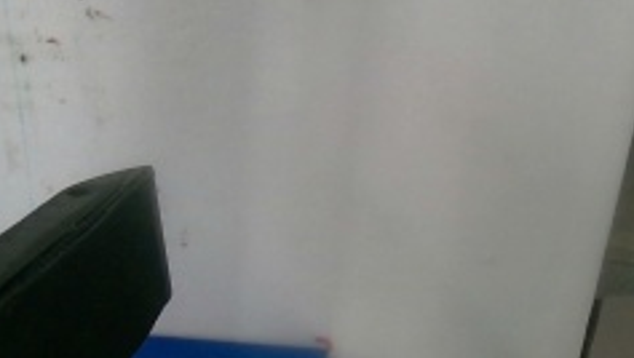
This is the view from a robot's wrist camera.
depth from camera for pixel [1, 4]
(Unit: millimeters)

278 mm

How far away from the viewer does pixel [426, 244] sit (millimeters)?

299 mm

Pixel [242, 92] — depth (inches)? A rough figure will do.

11 in

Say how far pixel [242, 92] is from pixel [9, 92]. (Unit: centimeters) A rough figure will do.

11 cm

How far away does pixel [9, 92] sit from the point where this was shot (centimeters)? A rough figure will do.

29 cm

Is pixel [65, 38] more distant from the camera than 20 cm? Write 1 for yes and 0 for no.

1

